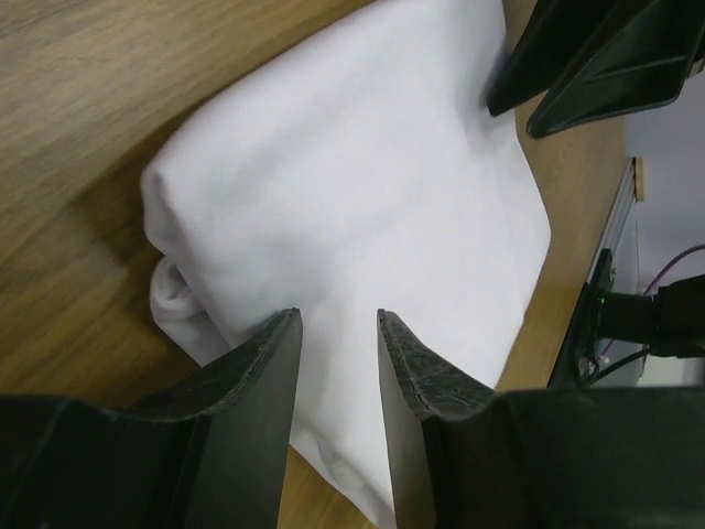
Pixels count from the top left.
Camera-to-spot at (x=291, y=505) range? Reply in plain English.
Seen from the camera, the spot at (x=291, y=505) lies at a depth of 184 millimetres.

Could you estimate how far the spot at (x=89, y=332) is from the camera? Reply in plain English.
Measured from the camera, the spot at (x=89, y=332) is 119 millimetres away.

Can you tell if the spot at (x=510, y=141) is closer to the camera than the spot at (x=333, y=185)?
No.

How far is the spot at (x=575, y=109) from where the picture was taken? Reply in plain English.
The spot at (x=575, y=109) has a depth from the camera of 219 millimetres.

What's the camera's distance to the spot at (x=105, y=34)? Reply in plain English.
From the viewpoint of this photo, the spot at (x=105, y=34) is 115 millimetres away.

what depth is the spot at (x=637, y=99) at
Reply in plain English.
Looking through the camera, the spot at (x=637, y=99) is about 222 millimetres away.

